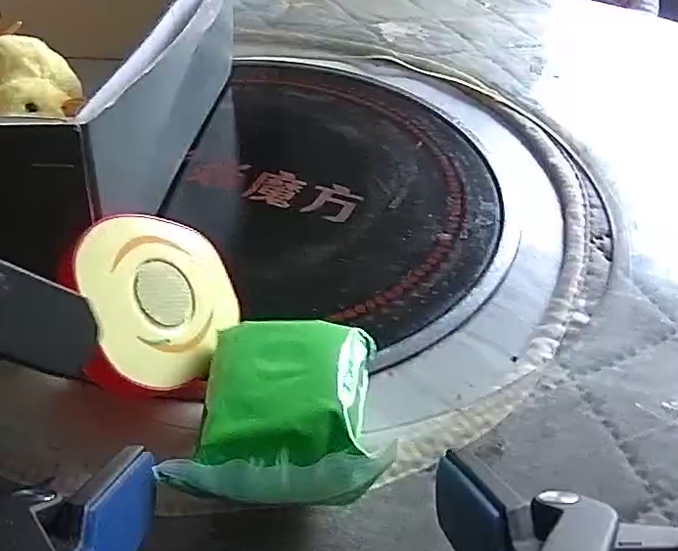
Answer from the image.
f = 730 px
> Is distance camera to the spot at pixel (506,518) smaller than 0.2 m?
yes
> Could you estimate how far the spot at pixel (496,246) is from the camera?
0.283 m
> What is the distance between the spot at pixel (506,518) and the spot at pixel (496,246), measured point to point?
0.196 m
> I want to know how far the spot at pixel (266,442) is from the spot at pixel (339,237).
0.143 m
